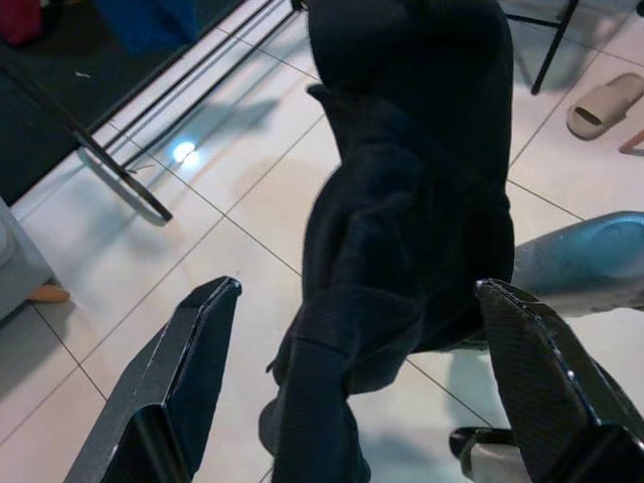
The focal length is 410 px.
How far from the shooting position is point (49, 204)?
1.111m

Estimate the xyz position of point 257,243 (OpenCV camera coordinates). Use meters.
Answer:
(-0.173, 0.011, 1.017)

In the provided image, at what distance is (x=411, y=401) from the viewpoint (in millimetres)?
814

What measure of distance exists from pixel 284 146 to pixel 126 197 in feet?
1.484

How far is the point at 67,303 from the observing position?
0.973 metres

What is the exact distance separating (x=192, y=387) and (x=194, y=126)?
4.045 ft

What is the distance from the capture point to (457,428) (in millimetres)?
787

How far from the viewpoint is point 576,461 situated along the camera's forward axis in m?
0.069

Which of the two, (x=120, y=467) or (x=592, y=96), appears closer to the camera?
(x=120, y=467)

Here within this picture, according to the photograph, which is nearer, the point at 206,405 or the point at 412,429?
the point at 206,405

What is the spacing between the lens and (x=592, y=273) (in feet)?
1.217

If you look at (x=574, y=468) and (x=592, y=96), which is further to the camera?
(x=592, y=96)

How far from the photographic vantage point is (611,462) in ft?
0.217

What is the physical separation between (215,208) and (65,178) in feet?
1.526

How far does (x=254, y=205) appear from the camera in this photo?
106.8 cm

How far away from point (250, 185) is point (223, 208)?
9.4 centimetres

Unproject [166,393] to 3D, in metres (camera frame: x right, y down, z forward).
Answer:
(-0.027, 0.026, 0.068)

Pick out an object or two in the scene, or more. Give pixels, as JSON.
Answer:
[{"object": "garment", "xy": [403, 230]}]
